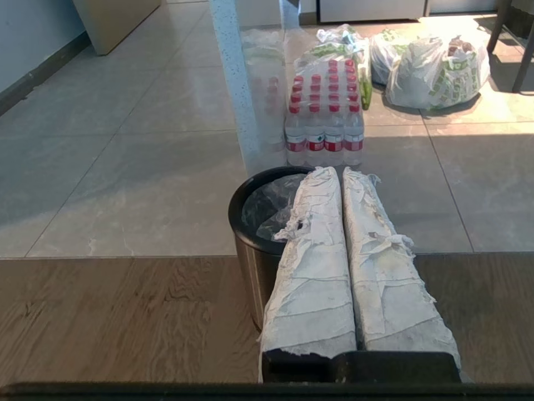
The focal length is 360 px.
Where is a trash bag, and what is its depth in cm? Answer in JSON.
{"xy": [440, 70], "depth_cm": 133.9}
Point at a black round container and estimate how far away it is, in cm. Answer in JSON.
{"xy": [260, 251], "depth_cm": 55.7}
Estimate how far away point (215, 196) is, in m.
1.144
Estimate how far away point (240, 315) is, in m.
0.840
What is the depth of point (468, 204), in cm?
107.0
